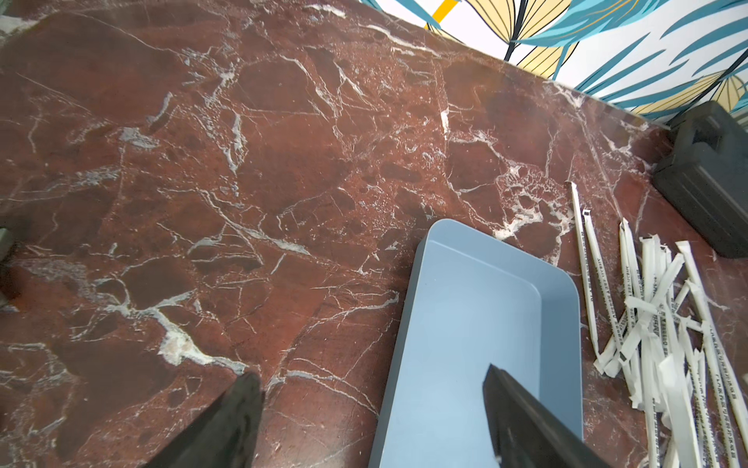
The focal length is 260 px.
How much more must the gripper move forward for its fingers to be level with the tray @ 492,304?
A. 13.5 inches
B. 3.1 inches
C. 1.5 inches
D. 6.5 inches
D
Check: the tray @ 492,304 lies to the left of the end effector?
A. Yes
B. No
B
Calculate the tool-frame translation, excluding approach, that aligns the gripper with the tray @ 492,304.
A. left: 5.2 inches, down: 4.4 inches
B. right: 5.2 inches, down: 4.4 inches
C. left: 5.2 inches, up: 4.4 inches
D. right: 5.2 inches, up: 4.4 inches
B
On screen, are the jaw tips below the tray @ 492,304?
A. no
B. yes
B
